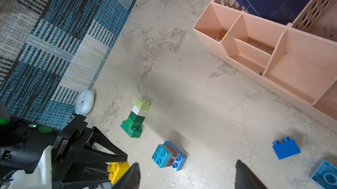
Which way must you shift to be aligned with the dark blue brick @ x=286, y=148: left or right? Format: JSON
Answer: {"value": "right"}
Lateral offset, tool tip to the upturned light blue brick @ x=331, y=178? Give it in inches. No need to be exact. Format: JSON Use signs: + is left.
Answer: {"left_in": -8}
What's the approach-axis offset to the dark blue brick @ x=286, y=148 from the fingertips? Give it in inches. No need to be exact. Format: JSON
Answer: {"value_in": 4}
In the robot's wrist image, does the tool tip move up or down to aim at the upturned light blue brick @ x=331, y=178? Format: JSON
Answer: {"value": "down"}
